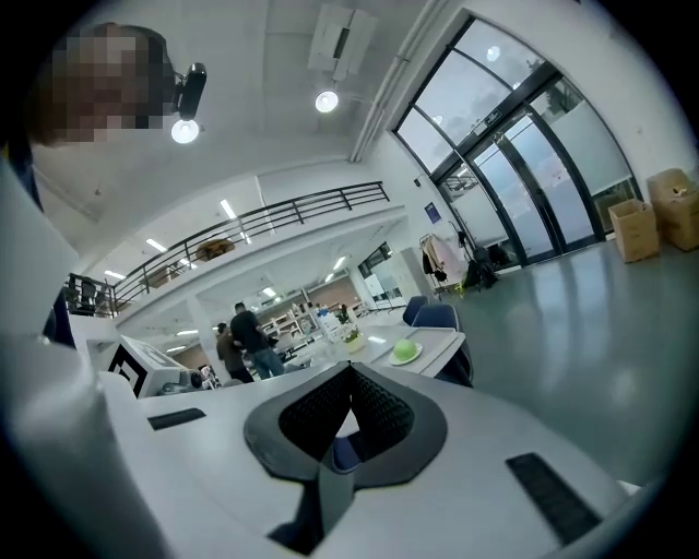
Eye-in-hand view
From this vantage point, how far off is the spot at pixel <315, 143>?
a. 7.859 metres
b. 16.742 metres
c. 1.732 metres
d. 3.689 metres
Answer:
d
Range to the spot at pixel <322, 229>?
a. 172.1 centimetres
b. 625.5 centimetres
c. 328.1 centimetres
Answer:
c
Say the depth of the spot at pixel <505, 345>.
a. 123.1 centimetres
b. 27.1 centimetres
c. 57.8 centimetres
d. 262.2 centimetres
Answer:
a
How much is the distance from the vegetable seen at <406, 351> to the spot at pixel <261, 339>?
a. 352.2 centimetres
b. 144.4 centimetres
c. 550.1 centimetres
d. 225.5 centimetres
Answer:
d
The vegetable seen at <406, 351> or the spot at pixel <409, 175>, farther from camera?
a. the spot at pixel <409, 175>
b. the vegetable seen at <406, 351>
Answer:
a
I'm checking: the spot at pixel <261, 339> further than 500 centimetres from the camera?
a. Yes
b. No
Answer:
b
